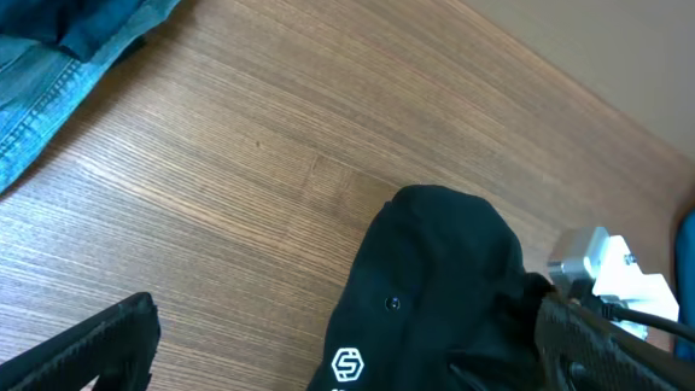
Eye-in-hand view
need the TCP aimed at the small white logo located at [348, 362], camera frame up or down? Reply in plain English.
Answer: Nudge it down.
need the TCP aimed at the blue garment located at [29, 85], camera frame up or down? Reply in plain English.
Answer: Nudge it up.
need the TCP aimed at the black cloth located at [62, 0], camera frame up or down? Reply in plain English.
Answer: Nudge it up.
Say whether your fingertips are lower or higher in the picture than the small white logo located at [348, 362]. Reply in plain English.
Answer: In the picture, the fingertips appear higher than the small white logo located at [348, 362].
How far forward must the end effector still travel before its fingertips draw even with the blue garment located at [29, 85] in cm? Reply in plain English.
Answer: 19 cm along the approach axis.
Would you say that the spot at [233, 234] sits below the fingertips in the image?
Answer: No.
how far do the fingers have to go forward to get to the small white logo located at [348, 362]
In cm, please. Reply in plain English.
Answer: 12 cm forward.
